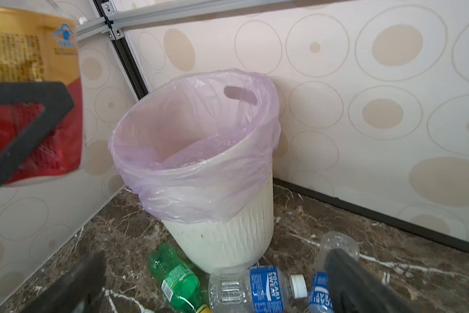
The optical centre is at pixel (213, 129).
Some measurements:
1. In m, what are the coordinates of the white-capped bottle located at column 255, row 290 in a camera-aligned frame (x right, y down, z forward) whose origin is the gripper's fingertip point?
[0.064, 0.188, 0.272]
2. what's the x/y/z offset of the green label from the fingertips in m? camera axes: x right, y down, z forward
[-0.064, 0.190, 0.324]
